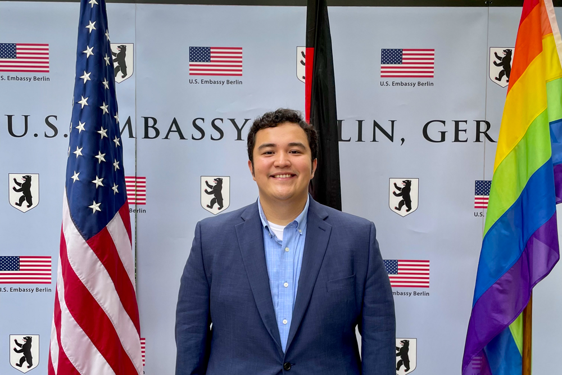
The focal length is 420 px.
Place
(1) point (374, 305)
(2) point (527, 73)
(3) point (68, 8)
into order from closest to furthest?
(1) point (374, 305) < (2) point (527, 73) < (3) point (68, 8)

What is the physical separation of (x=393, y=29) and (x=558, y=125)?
42.2 inches

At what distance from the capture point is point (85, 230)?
6.14 ft

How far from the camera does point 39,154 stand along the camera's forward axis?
2441mm

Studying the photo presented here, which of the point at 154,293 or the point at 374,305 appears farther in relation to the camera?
the point at 154,293

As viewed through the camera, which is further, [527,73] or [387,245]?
[387,245]

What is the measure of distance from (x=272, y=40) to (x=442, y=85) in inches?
40.3

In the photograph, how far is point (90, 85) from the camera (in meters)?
1.91

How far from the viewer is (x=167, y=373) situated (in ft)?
8.16

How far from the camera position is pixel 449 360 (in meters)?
2.51

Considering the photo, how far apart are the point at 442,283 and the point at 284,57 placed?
64.0 inches

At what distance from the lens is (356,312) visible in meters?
1.42

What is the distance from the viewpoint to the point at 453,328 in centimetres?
249

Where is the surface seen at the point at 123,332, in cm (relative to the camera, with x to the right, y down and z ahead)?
(-74, 69, 198)

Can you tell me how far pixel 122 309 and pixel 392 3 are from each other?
220 centimetres

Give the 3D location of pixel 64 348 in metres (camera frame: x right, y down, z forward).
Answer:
(-0.95, 0.71, 1.85)

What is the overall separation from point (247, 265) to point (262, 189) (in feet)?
0.85

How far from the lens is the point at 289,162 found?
1395mm

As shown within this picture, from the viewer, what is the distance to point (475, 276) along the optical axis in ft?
8.08

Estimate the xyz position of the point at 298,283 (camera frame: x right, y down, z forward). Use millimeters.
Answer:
(56, 312, 1366)

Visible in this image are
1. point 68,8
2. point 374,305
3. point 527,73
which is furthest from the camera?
point 68,8

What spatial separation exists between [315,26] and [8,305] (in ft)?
7.71

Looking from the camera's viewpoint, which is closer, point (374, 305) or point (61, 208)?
point (374, 305)
